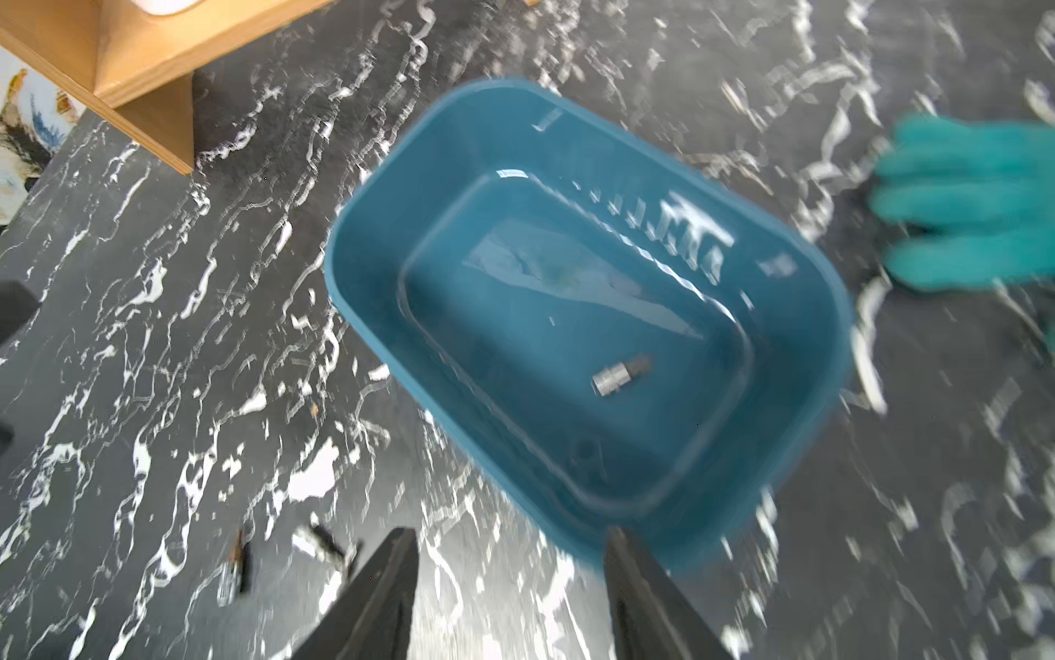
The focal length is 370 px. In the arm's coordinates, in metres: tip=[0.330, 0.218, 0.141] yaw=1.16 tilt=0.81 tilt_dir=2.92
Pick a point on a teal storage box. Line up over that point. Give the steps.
Teal storage box: pixel (799, 320)
Spot straight below the gripper: (542, 517)
Error right in the picture ≈ 0.120 m
Error up in the picture ≈ 0.081 m
Picture right, in the arm's axes = (cos(yaw), sin(yaw)) = (cos(1.16), sin(1.16)) = (0.399, 0.917)
Picture up, in the arm's axes = (-sin(yaw), cos(yaw)) = (-0.917, 0.399)
Move = error right × picture right + error up × picture up = 0.120 × (0.399, 0.917) + 0.081 × (-0.917, 0.399) = (-0.026, 0.142) m
Goal = tip + move = (0.330, 0.218) + (-0.026, 0.142) = (0.304, 0.360) m
Distance to move = √((-0.026)² + 0.142²) = 0.144 m
Lined up before moving (within 0.02 m)? 0.144 ≥ 0.02, so no
